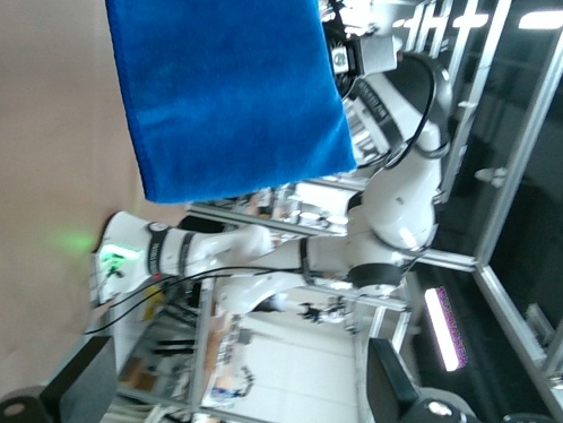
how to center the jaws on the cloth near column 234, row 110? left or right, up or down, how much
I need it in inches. left: 0.1 inches, then up: 3.8 inches
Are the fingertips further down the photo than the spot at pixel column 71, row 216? yes
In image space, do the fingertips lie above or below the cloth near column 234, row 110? below
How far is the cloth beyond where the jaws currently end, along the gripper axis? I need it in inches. ~0.9 inches
